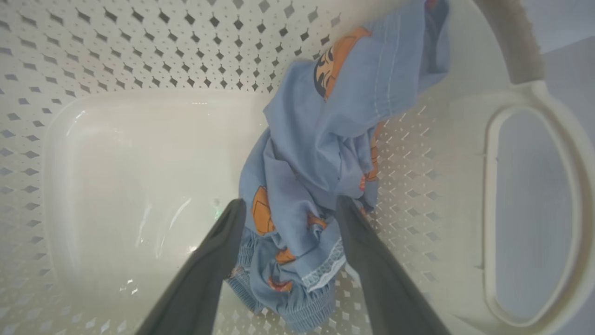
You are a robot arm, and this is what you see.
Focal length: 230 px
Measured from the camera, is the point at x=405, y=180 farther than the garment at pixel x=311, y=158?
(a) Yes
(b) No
(a) Yes
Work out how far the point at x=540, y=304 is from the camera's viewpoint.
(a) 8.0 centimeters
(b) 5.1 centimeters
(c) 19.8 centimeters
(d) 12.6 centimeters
(a) 8.0 centimeters
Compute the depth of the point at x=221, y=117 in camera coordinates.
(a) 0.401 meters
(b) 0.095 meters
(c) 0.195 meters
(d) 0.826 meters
(c) 0.195 meters
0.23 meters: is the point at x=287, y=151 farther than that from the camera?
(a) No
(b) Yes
(a) No
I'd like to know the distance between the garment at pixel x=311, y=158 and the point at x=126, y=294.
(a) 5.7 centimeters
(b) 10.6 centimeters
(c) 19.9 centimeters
(c) 19.9 centimeters
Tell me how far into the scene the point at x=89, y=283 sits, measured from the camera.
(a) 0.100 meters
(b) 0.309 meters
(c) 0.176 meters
(c) 0.176 meters
